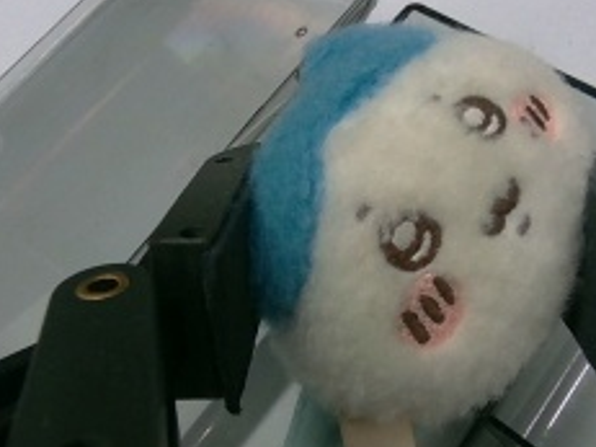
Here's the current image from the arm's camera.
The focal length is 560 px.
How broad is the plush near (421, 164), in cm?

~4.7 cm

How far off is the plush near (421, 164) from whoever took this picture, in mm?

~71 mm

